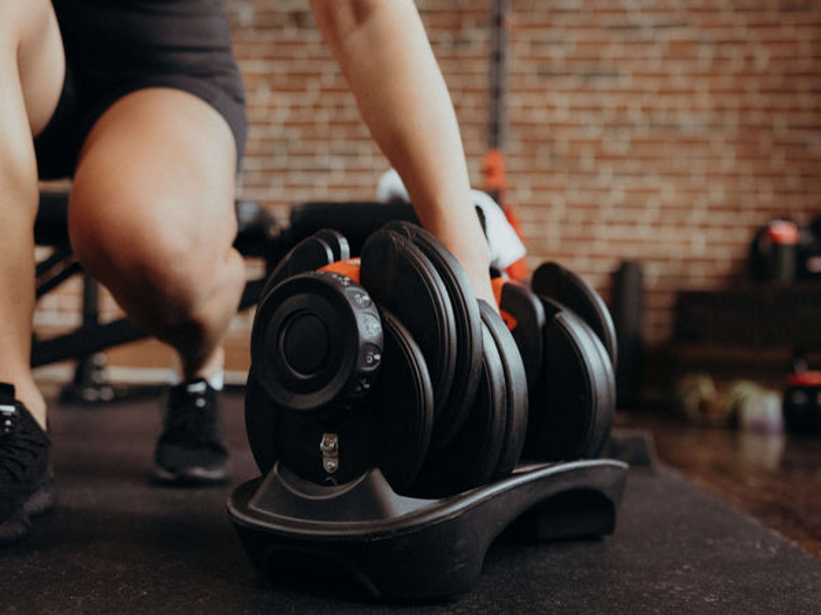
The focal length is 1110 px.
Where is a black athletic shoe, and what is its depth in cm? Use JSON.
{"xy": [192, 438], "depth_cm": 140.1}
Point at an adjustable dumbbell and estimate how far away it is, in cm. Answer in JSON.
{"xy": [416, 372], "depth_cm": 89.8}
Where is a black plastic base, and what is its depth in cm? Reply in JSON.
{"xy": [415, 525], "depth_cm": 90.4}
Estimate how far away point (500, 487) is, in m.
0.96
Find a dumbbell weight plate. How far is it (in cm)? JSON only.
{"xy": [461, 325], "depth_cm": 91.3}
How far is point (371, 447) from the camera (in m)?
0.92
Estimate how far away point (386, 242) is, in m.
0.92
